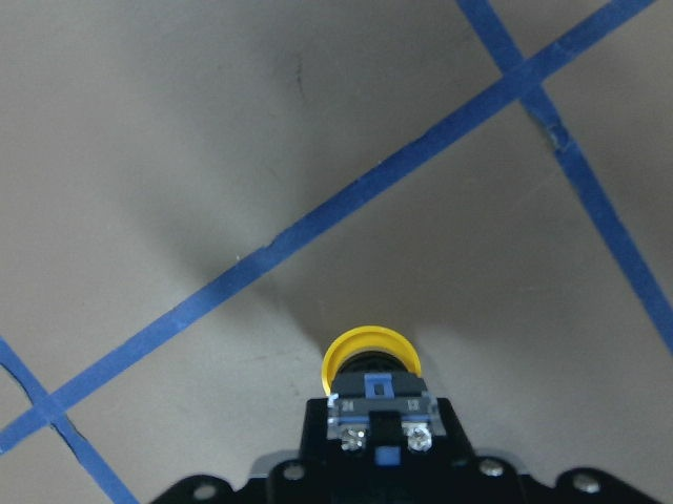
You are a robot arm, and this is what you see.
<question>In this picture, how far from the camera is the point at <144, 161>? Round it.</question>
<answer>Approximately 20 cm.</answer>
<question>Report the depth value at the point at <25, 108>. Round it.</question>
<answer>Approximately 19 cm.</answer>
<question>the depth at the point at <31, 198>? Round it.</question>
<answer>Approximately 20 cm.</answer>
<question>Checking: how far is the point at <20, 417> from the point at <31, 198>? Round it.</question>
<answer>Approximately 10 cm.</answer>
